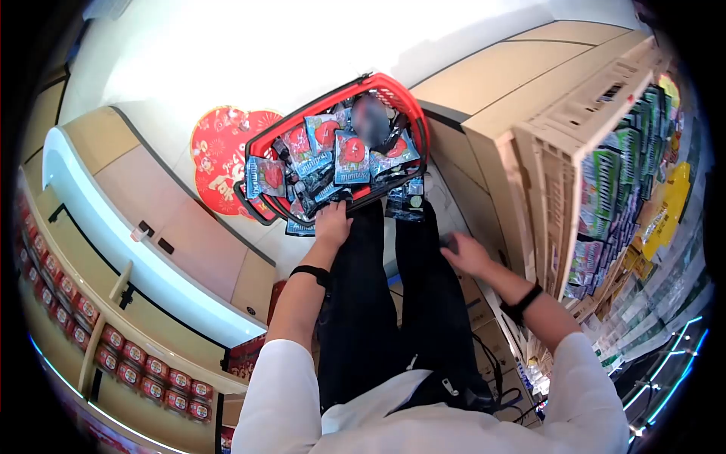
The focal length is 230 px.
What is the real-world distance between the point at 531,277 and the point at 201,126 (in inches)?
50.45

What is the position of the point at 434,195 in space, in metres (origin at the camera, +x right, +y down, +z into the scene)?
(0.313, -0.138, 1.048)

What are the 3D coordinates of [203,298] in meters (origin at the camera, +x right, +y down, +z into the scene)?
(-0.617, 0.273, 0.679)

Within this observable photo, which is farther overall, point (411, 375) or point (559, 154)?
point (411, 375)

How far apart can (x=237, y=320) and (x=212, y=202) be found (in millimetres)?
557

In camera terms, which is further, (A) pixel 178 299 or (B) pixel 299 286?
(A) pixel 178 299

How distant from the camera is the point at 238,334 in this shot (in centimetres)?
80.7

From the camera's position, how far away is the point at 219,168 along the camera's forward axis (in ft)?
2.748

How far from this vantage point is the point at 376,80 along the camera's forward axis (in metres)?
0.480

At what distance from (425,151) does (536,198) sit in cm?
34.0

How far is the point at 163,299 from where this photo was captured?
0.604m

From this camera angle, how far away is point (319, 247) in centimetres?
47.9

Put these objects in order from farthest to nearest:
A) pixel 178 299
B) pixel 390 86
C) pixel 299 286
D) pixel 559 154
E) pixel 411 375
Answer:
pixel 178 299
pixel 390 86
pixel 411 375
pixel 299 286
pixel 559 154

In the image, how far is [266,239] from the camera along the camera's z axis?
3.707ft

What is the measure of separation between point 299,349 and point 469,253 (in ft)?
1.233

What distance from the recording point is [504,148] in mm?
278

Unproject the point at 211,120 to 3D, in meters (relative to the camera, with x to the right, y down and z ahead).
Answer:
(-0.628, -0.422, 0.709)

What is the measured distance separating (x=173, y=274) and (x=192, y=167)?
47.9 cm

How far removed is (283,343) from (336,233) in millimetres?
290

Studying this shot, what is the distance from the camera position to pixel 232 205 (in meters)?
0.947

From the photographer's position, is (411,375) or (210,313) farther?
(210,313)

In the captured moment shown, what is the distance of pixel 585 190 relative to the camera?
0.705 ft

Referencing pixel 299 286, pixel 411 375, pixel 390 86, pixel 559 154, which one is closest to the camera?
pixel 559 154
